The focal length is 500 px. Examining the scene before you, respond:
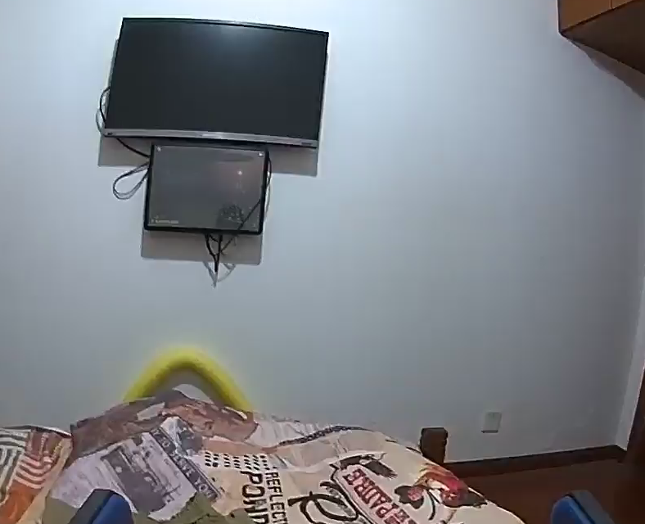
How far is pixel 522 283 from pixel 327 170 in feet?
3.104

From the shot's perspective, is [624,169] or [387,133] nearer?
[387,133]

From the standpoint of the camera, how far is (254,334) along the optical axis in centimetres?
177.2

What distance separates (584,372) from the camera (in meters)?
2.143

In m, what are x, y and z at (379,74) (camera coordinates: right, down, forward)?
(0.207, -0.723, 1.822)

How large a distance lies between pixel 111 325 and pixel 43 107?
2.750 feet

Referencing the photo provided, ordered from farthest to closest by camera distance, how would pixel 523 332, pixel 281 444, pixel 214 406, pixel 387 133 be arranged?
pixel 523 332 → pixel 387 133 → pixel 214 406 → pixel 281 444

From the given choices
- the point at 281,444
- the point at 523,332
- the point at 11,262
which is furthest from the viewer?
the point at 523,332

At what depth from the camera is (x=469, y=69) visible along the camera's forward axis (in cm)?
190.6

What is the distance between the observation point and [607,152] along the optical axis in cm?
210.4

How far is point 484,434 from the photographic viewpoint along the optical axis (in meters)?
2.027

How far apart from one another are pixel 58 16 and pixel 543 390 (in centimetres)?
256.6

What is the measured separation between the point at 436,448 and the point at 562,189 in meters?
1.382

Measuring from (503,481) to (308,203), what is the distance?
145.4 centimetres

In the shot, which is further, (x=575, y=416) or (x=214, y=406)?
(x=575, y=416)

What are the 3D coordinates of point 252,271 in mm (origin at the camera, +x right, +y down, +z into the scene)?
(-245, 30, 1760)

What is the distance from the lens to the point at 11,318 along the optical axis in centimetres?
156.0

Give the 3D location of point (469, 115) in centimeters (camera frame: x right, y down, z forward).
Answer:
(57.8, -60.9, 191.9)

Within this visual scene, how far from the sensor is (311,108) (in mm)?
1708

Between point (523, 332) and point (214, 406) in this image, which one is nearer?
point (214, 406)

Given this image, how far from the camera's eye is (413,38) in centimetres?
184.6

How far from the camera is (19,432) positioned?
1.032 metres

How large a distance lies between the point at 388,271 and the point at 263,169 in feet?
1.955
